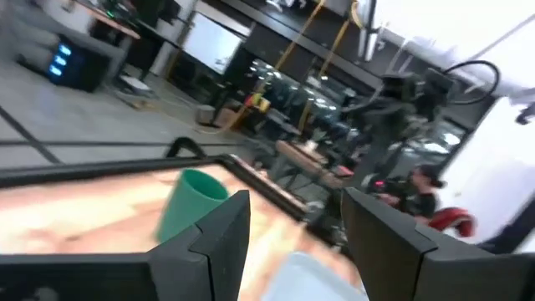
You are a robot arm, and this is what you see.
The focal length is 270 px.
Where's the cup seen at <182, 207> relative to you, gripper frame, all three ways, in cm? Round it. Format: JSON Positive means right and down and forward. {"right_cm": -13, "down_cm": 14, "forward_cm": 22}
